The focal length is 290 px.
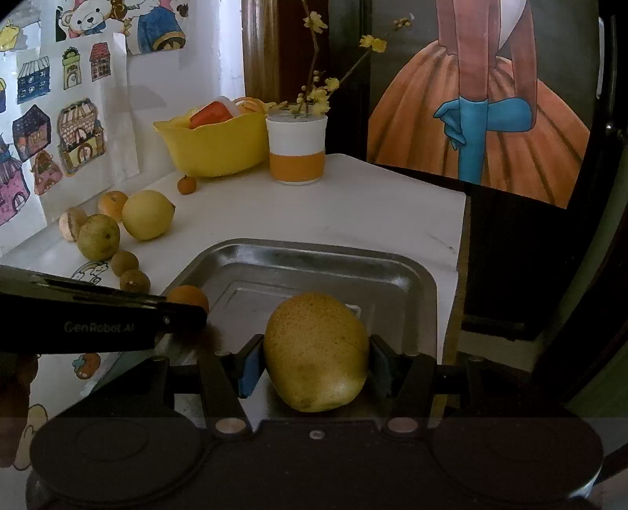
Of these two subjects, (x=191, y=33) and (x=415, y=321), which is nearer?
(x=415, y=321)

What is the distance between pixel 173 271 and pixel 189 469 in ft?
0.804

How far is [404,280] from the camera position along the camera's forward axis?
0.222m

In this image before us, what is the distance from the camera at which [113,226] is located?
0.833 feet

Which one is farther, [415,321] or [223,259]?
[223,259]

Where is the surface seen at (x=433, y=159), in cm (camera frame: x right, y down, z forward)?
(28.7, -27.3, 64.8)

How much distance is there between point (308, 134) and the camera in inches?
13.64

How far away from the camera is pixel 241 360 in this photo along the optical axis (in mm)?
103

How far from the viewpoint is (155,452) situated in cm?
4.2

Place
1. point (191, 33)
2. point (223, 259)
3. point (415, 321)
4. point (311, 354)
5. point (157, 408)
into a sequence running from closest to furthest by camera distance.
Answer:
point (157, 408) → point (311, 354) → point (415, 321) → point (223, 259) → point (191, 33)

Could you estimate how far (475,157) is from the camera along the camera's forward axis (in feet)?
1.974

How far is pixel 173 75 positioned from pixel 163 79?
0.023 metres

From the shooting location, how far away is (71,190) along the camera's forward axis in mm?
296

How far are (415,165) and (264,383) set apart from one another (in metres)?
0.672

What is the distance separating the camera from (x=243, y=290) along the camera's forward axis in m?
0.234

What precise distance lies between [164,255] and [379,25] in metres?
0.645

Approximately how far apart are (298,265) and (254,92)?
1.354ft

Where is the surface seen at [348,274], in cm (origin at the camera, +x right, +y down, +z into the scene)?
(2.6, 0.3, 23.9)

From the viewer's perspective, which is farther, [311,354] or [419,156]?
[419,156]

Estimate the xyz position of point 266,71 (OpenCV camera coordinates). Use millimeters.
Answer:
(-92, -358, 436)

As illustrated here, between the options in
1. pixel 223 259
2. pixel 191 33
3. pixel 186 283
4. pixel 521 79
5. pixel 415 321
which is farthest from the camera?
pixel 521 79

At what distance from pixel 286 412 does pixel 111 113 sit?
1.516 feet

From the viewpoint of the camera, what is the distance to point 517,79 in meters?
0.443
